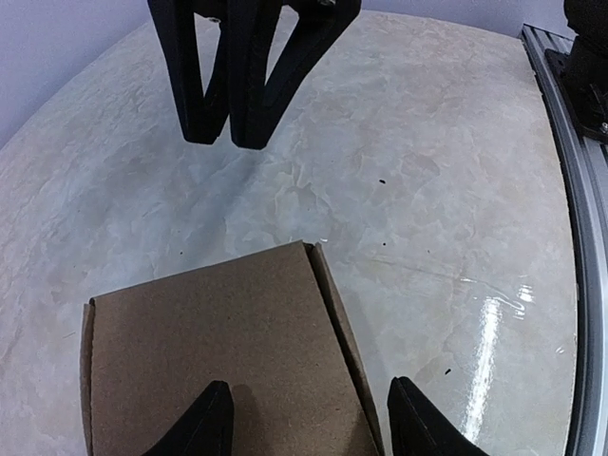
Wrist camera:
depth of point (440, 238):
20.4 cm.
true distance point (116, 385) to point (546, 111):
41.9 cm.
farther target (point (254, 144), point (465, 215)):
Point (465, 215).
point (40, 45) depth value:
37.7 cm.
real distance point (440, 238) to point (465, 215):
2.9 cm.
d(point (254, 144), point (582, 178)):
27.9 cm.
